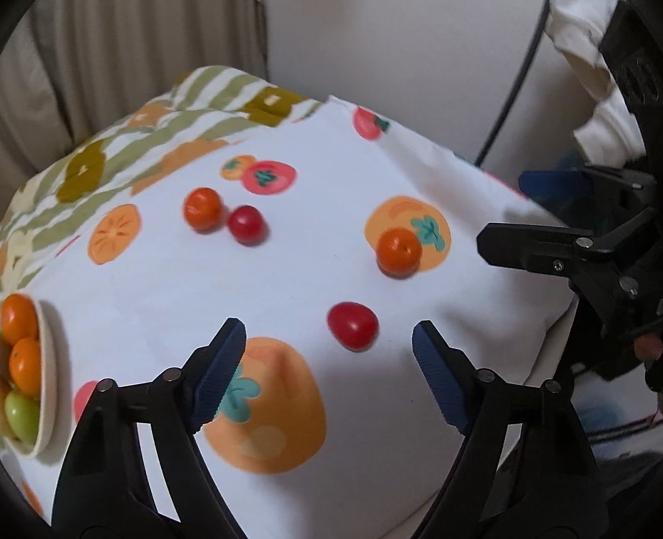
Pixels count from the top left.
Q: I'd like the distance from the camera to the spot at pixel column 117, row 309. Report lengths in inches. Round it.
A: 7 inches
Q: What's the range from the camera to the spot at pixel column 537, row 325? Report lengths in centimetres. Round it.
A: 18 centimetres
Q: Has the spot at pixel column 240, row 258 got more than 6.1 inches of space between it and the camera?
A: yes
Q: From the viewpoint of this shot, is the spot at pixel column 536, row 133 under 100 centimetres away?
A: yes
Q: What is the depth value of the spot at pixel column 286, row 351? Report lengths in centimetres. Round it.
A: 18 centimetres
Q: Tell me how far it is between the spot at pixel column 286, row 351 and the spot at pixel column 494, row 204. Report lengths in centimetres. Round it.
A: 21 centimetres
